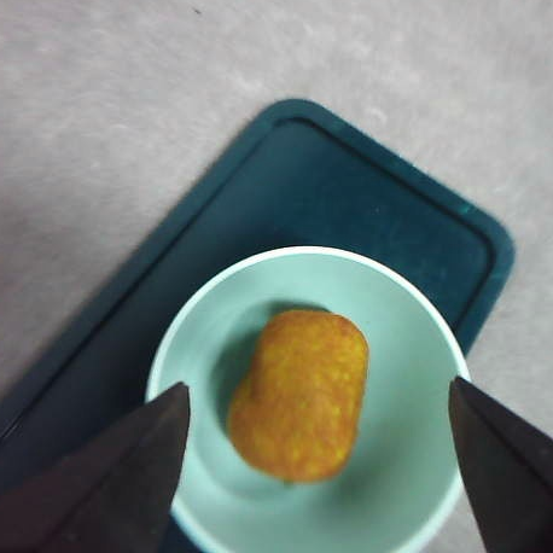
Euclidean distance, fingertips → the ochre-brown fruit in centimetres? Roughly is fine.
About 9 cm
How far apart are the fingertips and the teal-green bowl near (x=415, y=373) in centimetres? Roughly is fine.
About 12 cm
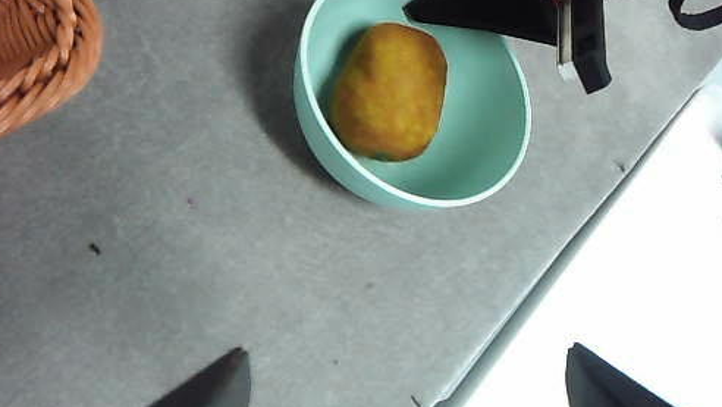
Euclidean distance, fingertips → the teal-green bowl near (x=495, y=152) in centimetres? Roughly is fine.
About 22 cm
How far apart are the fingertips and the ochre-brown fruit in centimetres? Roughly is fine.
About 21 cm
